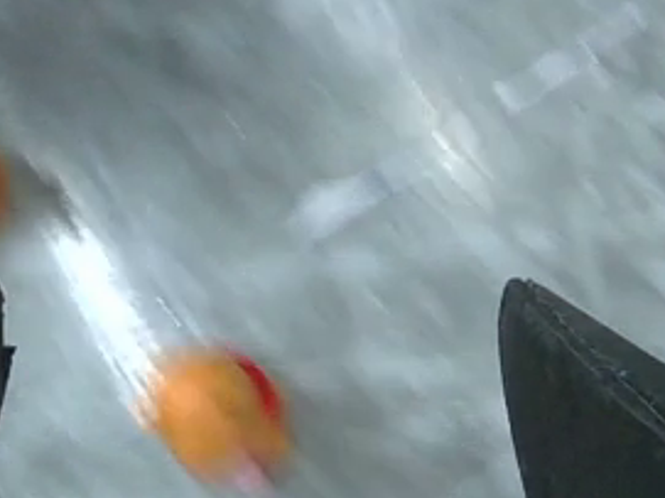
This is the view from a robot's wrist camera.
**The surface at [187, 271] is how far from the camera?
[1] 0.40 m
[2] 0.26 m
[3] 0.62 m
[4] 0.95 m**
2

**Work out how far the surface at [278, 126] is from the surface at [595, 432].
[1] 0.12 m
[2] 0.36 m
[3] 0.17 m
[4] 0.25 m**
3

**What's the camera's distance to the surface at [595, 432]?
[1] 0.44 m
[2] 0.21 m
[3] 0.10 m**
3

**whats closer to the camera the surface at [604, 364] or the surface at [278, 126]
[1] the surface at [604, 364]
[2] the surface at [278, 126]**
1

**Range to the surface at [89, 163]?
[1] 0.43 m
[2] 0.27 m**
2

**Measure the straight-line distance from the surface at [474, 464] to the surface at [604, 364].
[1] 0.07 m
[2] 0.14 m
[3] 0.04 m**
2

